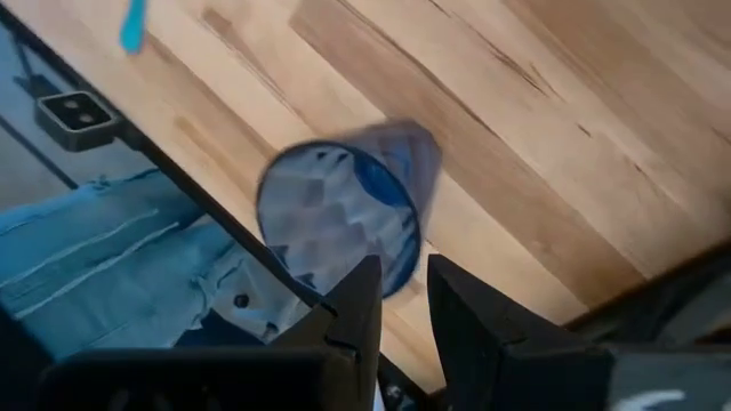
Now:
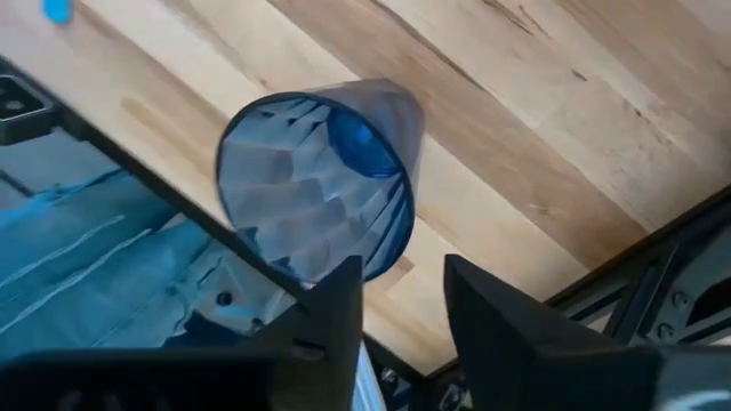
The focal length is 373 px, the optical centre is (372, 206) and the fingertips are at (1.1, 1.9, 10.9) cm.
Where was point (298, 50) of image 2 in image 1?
[332, 89]
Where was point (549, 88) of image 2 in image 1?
[556, 139]
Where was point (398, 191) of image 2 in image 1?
[409, 223]
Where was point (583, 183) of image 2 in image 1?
[585, 227]
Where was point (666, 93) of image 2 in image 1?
[665, 153]
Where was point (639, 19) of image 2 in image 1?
[640, 87]
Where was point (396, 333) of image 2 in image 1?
[403, 351]
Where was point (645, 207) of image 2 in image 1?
[643, 254]
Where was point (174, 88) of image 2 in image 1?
[219, 109]
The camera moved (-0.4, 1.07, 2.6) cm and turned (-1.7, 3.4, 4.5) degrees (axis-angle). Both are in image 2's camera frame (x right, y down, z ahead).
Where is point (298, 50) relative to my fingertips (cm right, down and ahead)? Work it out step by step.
Same point in image 1: (332, 89)
Lens distortion: small
Without the rotation = (332, 89) rotated by (1.7, -3.4, -4.5) degrees = (299, 80)
Shift in y = 80 - 50 = 30 px
Pixels from centre = 80 - 206 = -126 px
Depth = (focal length * move down - pixels from centre * move ahead) / shift = (373 * 1.07 - (-126) * 2.6) / 30 = (399.11 - (-327.6)) / 30 = 726.71 / 30 = 24.2 cm
Right of the camera = (x - centre x) * depth / focal length = (298 - 372) * 24.2 / 373 = -4.8 cm
Down from the camera = (y - centre y) * depth / focal length = (50 - 206) * 24.2 / 373 = -10.1 cm
From the fingertips = (right, down, depth) - fingertips = (-4.8, -10.1, 24.2) - (1.1, 1.9, 10.9) = (-5.9, -12.0, 13.3) cm
Would the fingertips close on that exact spot? no
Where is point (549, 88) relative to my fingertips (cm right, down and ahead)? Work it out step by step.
Same point in image 1: (556, 139)
Lens distortion: small
Without the rotation = (556, 139) rotated by (1.7, -3.4, -4.5) degrees = (524, 116)
Shift in y = 116 - 88 = 28 px
Pixels from centre = 116 - 206 = -90 px
Depth = (focal length * move down - pixels from centre * move ahead) / shift = (373 * 1.07 - (-90) * 2.6) / 28 = (399.11 - (-234)) / 28 = 633.11 / 28 = 22.6 cm
Right of the camera: about 10.9 cm
Down from the camera: about -7.2 cm
From the fingertips = (right, down, depth) - fingertips = (10.9, -7.2, 22.6) - (1.1, 1.9, 10.9) = (9.8, -9.1, 11.7) cm
Would the fingertips close on that exact spot? no
